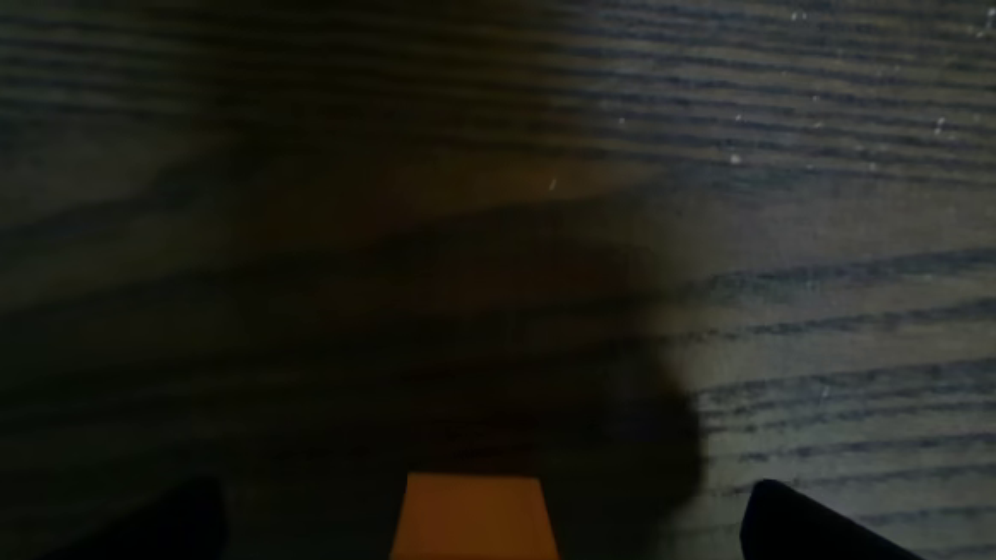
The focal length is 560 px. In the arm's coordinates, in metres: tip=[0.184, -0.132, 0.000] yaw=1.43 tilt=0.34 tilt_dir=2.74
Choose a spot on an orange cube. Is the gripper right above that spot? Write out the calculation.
Orange cube: at (474, 540)
Spot straight below the gripper: (478, 514)
Gap right in the image ≈ -0.001 m
Gap up in the image ≈ 0.002 m
Image right, in the arm's axes = (cos(yaw), sin(yaw)) = (cos(1.43), sin(1.43)) = (0.140, 0.990)
Image up, in the arm's axes = (-sin(yaw), cos(yaw)) = (-0.990, 0.140)
Move = gap right * image right + gap up * image up = -0.001 * (0.140, 0.990) + 0.002 * (-0.990, 0.140) = (-0.002, -0.001) m
Goal = tip + move = (0.184, -0.132) + (-0.002, -0.001) = (0.182, -0.133) m
Distance to move = sqrt((-0.002)^2 + (-0.001)^2) = 0.002 m
Lined up (within 0.02 m)? 0.002 < 0.02, so yes
